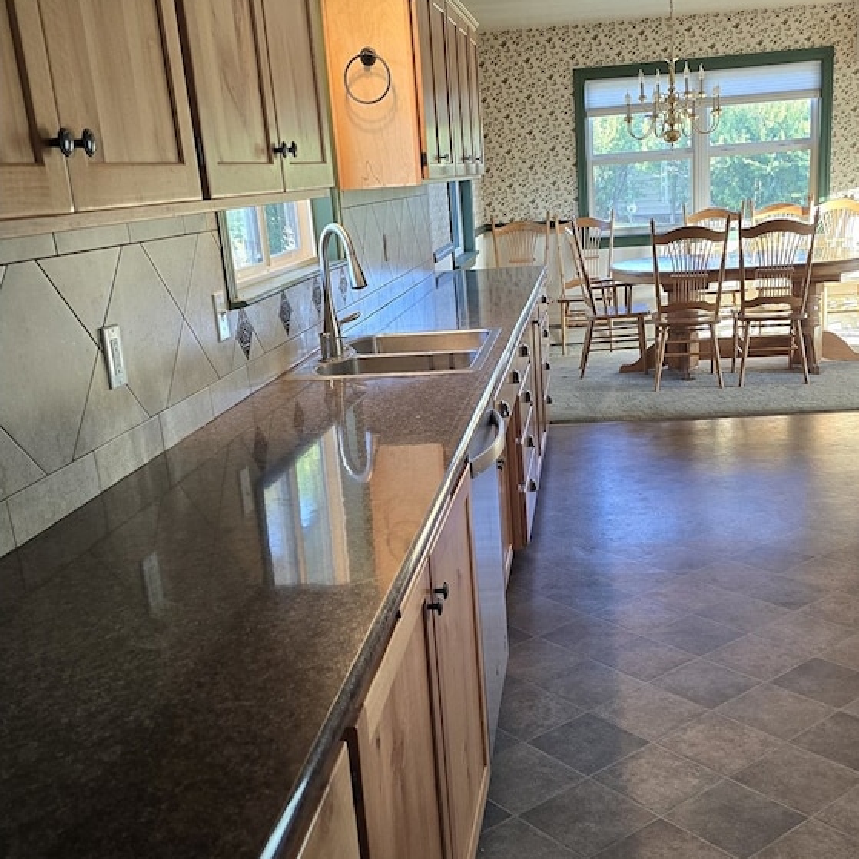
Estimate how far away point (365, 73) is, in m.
3.219
